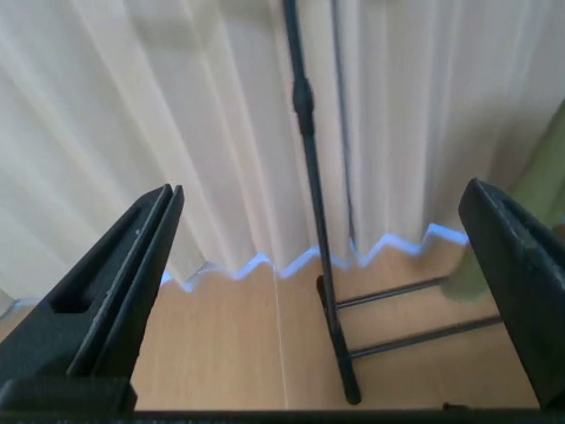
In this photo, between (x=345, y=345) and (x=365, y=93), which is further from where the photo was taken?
(x=345, y=345)

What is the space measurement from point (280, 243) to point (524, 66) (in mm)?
821

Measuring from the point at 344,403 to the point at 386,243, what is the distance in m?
0.557

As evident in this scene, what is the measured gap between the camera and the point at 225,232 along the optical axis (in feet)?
3.924

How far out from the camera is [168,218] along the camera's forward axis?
5.25 inches

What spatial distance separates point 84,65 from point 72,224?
531 mm

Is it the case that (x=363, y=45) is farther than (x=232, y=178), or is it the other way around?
(x=232, y=178)

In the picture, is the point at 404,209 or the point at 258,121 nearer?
the point at 258,121

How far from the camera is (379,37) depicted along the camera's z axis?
82.0 centimetres

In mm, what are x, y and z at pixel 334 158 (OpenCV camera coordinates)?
(139, -142, 1012)

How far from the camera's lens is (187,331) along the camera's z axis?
4.220 feet

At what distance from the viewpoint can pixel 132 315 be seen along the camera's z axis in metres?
0.105

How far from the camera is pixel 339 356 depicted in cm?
111.4

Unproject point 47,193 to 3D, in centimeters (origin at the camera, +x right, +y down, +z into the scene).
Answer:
(-63.5, -5.0, 104.4)

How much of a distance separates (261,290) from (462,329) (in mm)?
647

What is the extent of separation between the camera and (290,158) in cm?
106.3

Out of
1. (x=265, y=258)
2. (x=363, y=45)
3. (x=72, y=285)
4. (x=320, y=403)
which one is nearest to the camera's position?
(x=72, y=285)

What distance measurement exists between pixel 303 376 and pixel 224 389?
0.788ft

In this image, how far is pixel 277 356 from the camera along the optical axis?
3.867ft

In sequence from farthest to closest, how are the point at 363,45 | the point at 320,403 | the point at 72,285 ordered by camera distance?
the point at 320,403, the point at 363,45, the point at 72,285

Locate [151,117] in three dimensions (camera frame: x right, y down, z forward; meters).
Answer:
(-0.305, -0.221, 0.896)

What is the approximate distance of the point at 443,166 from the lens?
1.111 metres

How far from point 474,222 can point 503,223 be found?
0.069ft
